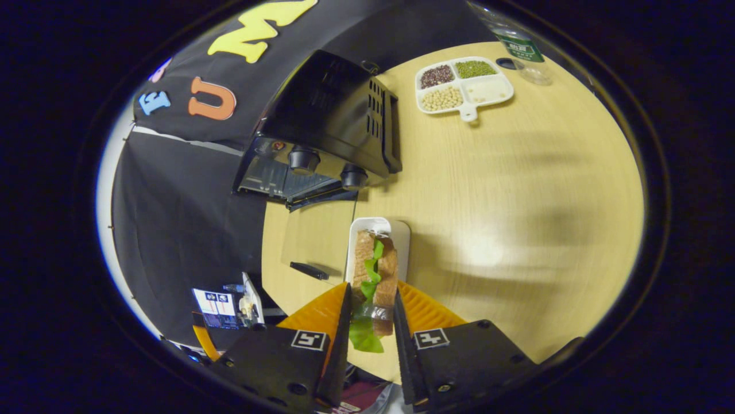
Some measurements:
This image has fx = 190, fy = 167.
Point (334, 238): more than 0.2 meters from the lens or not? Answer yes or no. Yes.
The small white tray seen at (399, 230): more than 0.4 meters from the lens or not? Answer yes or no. No.
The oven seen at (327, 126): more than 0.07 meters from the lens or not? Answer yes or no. Yes.
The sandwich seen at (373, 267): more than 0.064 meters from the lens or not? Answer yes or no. Yes.
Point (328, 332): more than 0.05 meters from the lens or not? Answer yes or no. Yes.
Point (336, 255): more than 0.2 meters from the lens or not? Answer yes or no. Yes.
